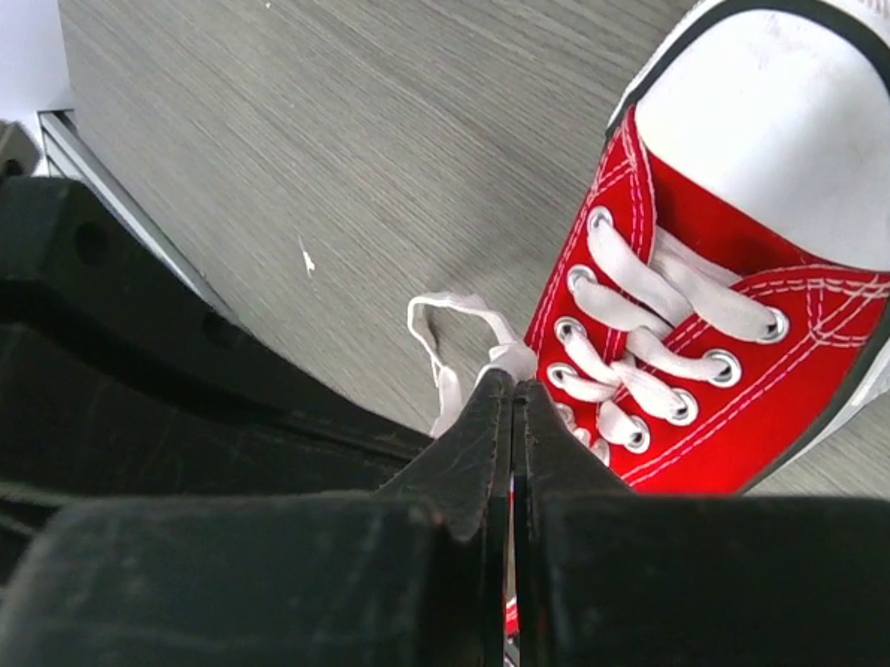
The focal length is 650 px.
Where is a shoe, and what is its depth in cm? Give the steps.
Position in the image: (759, 267)
Edge pixels: (611, 122), (889, 386)
Span in pixels = sqrt((889 - 611)^2 + (386 - 122)^2) = 383 px
Actual span: about 9.0 cm
Depth = focal length * actual span / span in pixels = 650 * 9.0 / 383 = 15.3 cm
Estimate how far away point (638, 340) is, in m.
0.169
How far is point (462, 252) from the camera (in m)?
0.269
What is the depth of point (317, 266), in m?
0.349
